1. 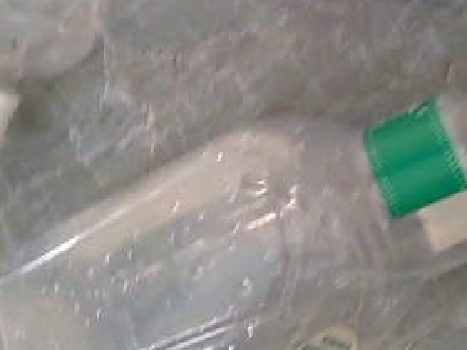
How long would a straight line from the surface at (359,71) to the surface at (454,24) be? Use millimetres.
32 mm
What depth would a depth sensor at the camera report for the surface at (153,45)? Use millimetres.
251 mm
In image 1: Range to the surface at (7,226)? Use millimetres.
264 mm
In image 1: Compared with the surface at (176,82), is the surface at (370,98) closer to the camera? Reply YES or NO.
YES
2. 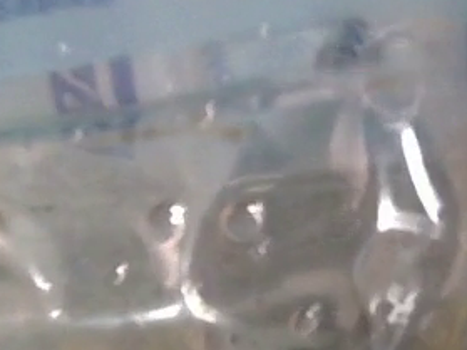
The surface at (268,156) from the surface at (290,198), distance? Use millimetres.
7 mm
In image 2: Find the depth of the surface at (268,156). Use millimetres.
81 mm
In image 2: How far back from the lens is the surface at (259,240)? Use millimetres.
75 mm
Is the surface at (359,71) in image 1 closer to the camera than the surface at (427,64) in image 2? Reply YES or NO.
NO
